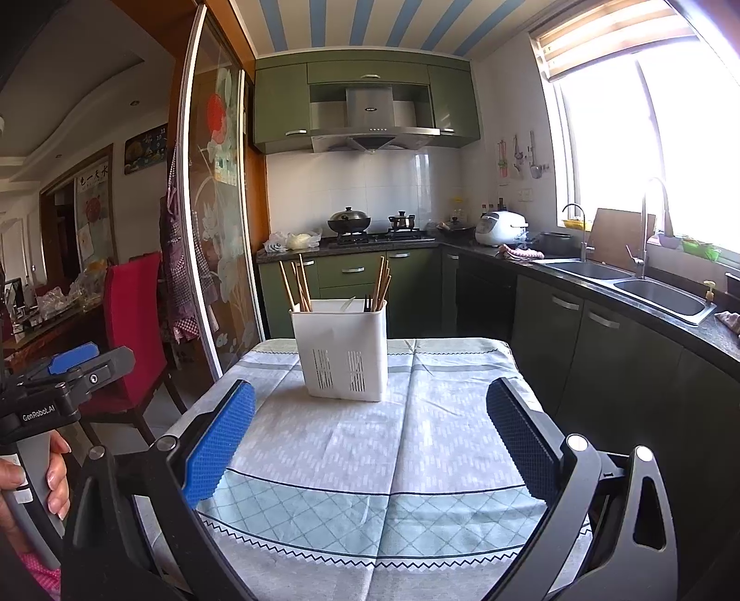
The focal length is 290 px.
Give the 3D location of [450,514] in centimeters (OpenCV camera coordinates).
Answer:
(8.7, 22.2, 23.3)

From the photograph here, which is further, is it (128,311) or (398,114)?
(398,114)

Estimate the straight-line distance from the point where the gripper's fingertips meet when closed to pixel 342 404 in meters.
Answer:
0.343

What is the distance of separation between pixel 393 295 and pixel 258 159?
4.958 feet

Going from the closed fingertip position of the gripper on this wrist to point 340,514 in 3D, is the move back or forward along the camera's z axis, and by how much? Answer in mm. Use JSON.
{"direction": "forward", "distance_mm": 118}

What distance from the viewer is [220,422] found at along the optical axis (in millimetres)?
83

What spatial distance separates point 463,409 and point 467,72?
2.547 m

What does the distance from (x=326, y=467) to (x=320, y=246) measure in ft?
6.037

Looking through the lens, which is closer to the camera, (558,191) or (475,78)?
(558,191)

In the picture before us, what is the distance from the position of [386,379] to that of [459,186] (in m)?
2.381

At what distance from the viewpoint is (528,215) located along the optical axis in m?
1.628

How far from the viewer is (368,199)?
7.508 feet

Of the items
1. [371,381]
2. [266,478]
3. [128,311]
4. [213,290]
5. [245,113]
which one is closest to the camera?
[266,478]

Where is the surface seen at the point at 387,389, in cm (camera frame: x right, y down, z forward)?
(3.5, 14.5, 47.9)

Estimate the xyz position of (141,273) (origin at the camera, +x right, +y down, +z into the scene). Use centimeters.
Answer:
(-93.1, -12.9, 89.8)

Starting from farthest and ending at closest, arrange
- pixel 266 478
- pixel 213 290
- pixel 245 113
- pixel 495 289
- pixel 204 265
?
pixel 245 113 → pixel 495 289 → pixel 213 290 → pixel 204 265 → pixel 266 478

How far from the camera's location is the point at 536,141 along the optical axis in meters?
1.369

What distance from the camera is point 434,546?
19.7 cm

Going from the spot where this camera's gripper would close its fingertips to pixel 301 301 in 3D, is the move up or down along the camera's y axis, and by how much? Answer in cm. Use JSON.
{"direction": "up", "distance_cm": 4.2}

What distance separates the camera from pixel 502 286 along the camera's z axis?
1.213m

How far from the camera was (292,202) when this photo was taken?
2.217 metres

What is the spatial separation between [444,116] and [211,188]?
5.724 ft

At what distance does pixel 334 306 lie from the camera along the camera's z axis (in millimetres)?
463

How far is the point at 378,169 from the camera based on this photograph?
2.230 meters

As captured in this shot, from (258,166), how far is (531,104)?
6.856 feet

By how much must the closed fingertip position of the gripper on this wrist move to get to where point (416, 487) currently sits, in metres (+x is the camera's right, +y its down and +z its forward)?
(0.054, 0.172, 0.147)
